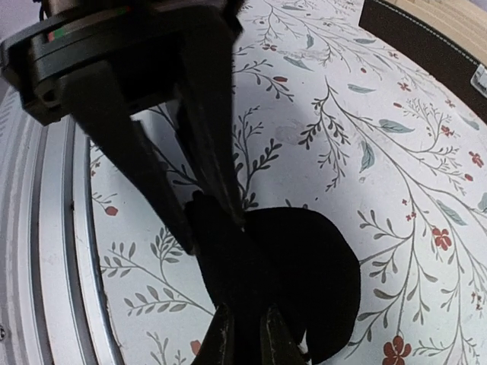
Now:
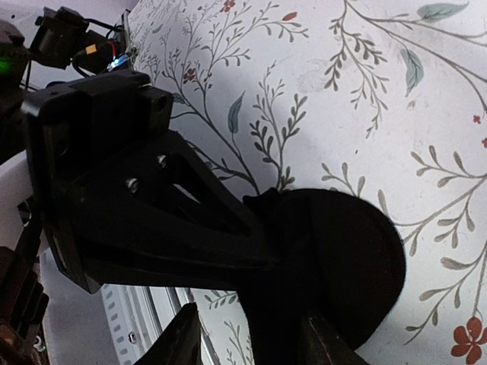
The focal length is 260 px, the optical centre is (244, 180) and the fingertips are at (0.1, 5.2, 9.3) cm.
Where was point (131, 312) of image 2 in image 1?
[5, 297]
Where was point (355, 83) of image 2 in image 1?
[324, 150]
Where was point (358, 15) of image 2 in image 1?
[336, 104]
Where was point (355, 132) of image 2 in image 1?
[317, 184]
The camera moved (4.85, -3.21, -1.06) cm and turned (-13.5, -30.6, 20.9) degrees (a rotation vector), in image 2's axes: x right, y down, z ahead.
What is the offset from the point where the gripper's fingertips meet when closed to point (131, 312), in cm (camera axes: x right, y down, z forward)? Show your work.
Same point in image 1: (5, 297)
Lens distortion: too large to triangulate
Estimated depth: about 17.9 cm
Right of the camera: about -9.2 cm
Down from the camera: about 10.7 cm
From the fingertips = (right, down, depth) - fingertips = (-9.2, 10.7, 17.9) - (0.1, 5.2, 9.3) = (-9.3, 5.5, 8.6) cm
Between the fingers? no
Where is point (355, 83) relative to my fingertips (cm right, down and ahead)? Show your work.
Same point in image 1: (324, 150)
Lens distortion: significant, but it mostly cancels in the depth
Without the rotation = (324, 150) rotated by (13.5, 30.6, -20.9) degrees = (502, -18)
Shift in x = 502 - 355 = 147 px
Pixels from centre = 502 - 244 = 258 px
Depth = (focal length * move right - pixels from centre * move ahead) / shift = (260 * 4.85 - 258 * (-1.06)) / 147 = (1261 - (-273.48)) / 147 = 1534.48 / 147 = 10.4 cm
Right of the camera: about 5.0 cm
Down from the camera: about -4.4 cm
From the fingertips = (right, down, depth) - fingertips = (5.0, -4.4, 10.4) - (0.1, 5.2, 9.3) = (4.9, -9.6, 1.1) cm
Between the fingers? no
